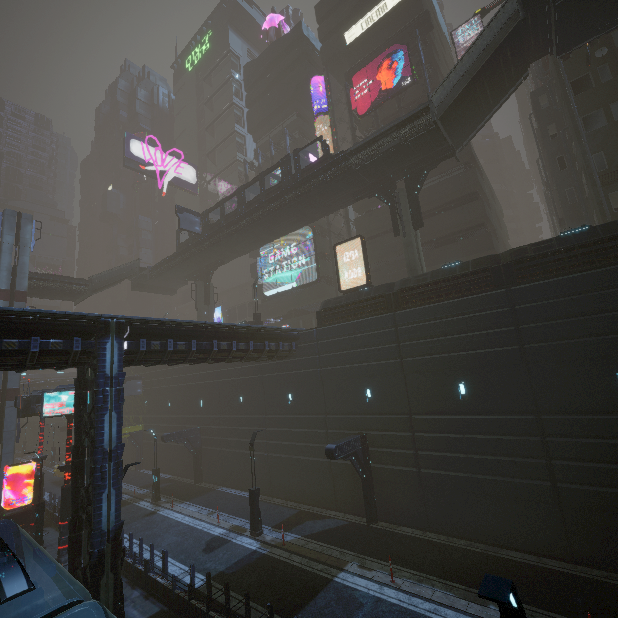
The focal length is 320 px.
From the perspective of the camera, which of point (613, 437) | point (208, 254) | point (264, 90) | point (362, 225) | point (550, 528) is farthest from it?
point (264, 90)

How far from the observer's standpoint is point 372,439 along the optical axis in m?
19.5

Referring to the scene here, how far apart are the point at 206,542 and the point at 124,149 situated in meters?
59.6

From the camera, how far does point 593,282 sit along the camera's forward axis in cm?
1384

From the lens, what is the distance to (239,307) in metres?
52.6

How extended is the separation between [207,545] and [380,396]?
12924 mm

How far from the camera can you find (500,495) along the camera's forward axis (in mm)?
15207

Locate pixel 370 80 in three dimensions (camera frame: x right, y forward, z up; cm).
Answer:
(629, 3289, 2344)

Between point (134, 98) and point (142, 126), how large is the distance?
726 cm

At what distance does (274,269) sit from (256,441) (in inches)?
871

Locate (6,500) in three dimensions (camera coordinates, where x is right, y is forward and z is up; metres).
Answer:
(-25.34, 26.47, -16.03)

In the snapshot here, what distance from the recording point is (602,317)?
534 inches

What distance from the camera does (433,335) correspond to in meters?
17.8

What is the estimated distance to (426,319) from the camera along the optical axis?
59.5 ft

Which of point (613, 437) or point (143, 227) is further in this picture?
point (143, 227)

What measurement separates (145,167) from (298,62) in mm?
31140

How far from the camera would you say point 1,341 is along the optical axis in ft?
36.9

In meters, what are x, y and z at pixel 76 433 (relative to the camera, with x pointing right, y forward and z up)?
(-10.64, 14.50, -5.69)

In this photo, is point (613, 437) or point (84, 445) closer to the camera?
point (613, 437)

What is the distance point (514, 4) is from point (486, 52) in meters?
2.56

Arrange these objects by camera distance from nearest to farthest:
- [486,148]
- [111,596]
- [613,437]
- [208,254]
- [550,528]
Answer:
[111,596], [613,437], [550,528], [208,254], [486,148]

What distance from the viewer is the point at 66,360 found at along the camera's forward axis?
13.0 metres

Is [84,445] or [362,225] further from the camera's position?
[362,225]
